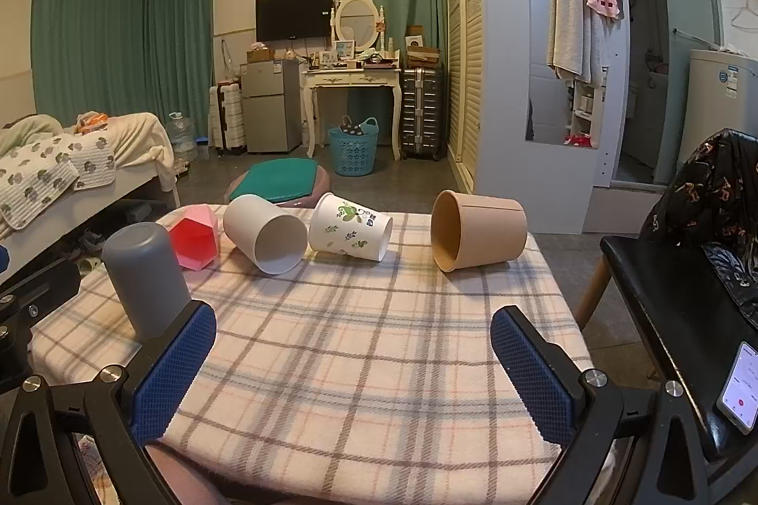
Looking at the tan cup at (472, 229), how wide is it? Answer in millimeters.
My estimate is 75 mm.
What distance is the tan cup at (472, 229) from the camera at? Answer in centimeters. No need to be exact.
The tan cup at (472, 229) sits about 32 cm away.
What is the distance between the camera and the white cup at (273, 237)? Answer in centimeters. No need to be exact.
Approximately 37 cm.
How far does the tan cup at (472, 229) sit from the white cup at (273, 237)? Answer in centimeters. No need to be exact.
Roughly 22 cm in a straight line.
